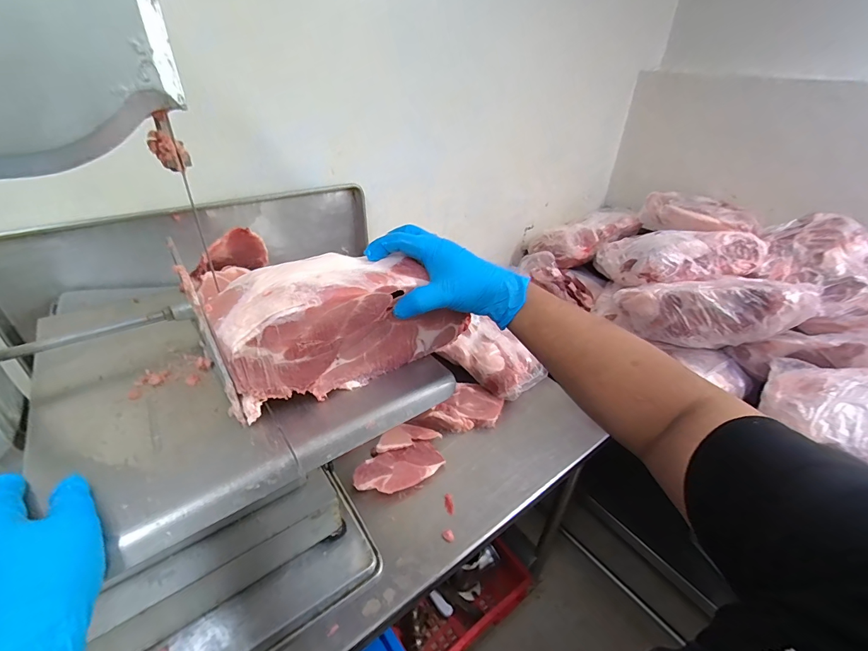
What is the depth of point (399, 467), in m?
0.744
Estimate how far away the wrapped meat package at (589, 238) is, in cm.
123.7
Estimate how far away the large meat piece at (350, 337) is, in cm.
42.9
